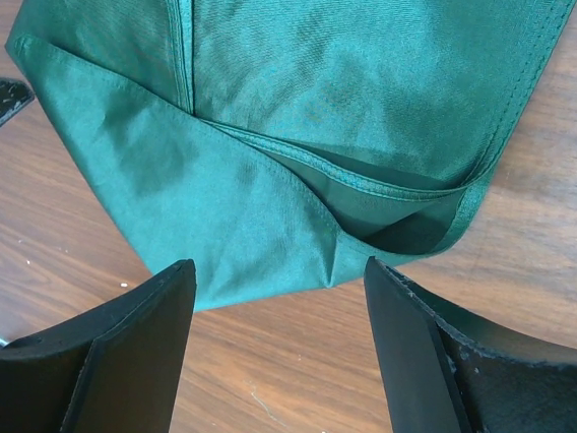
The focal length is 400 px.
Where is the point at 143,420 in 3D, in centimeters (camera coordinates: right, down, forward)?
(-3.4, 4.8, 9.4)

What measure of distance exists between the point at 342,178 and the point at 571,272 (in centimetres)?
11.4

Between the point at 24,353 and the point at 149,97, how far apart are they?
20.8 centimetres

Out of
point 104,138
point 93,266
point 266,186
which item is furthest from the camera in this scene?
point 93,266

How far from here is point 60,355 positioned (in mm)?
60

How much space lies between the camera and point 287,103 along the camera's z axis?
0.207 m

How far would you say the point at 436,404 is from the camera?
8.1 centimetres

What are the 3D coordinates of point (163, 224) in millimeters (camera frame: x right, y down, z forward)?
(-87, 5, 277)

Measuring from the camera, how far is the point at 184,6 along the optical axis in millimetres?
209

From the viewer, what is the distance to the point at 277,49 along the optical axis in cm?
19.7

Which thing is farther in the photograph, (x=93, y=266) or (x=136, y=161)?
(x=93, y=266)

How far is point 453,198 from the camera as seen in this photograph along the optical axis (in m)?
0.188

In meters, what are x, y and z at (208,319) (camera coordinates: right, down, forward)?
(-0.065, 0.084, 0.323)

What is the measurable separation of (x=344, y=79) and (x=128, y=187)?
16.5 centimetres

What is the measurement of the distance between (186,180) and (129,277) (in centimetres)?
14.0

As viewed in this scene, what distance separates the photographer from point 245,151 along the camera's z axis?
0.232m

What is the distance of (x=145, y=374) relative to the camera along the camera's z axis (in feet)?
0.311

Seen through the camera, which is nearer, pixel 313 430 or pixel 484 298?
pixel 484 298

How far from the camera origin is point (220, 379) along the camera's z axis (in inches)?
13.91

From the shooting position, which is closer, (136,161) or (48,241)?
(136,161)

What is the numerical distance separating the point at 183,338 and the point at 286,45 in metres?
0.143

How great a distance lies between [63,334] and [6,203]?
39.6 cm

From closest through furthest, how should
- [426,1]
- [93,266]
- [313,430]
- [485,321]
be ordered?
[485,321] < [426,1] < [313,430] < [93,266]
